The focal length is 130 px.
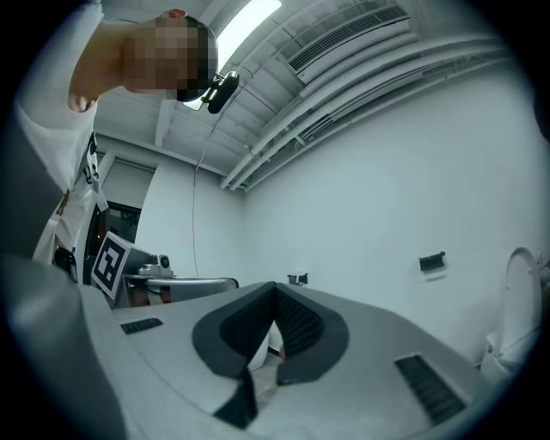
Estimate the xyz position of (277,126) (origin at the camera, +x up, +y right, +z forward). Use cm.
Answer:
(94.6, 1.3, 120.2)

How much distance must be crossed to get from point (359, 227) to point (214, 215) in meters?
1.90

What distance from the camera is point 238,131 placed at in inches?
61.94

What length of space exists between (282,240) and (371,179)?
111.7 centimetres

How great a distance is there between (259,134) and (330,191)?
1.27 m

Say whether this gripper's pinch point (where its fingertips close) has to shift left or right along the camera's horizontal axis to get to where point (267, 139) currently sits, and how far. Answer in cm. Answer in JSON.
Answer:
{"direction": "left", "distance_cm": 8.7}

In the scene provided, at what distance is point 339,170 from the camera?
1174 millimetres

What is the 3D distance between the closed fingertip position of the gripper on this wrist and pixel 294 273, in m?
1.32

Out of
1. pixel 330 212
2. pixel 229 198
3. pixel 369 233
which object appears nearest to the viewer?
pixel 369 233

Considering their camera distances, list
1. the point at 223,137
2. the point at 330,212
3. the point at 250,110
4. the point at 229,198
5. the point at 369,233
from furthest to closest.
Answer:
1. the point at 229,198
2. the point at 223,137
3. the point at 250,110
4. the point at 330,212
5. the point at 369,233

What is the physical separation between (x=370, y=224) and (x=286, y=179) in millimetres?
1162

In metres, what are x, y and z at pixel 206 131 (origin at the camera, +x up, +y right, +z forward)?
(1.177, -0.964, 1.482)

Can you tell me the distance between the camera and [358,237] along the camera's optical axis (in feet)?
3.04

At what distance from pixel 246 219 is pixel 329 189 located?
1486 millimetres

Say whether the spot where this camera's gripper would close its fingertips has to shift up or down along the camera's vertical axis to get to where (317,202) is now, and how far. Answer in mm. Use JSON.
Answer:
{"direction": "up", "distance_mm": 196}

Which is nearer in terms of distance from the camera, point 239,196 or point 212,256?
point 212,256

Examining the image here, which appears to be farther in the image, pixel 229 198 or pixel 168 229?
pixel 229 198

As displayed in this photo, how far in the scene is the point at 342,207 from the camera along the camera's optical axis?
1.08 meters

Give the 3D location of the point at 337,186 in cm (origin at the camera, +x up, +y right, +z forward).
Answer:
(28.3, 59.0, 115.7)

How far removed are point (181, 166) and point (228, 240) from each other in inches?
56.07

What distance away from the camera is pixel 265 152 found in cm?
156.1

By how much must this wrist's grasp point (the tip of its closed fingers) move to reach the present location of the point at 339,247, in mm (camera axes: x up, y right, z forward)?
(-210, 554, 916)

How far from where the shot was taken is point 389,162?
82.7 cm

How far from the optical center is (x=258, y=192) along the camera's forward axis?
2.11 metres

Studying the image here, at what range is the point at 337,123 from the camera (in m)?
1.23

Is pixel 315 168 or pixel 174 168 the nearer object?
pixel 315 168

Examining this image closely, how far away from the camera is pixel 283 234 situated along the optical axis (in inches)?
59.93
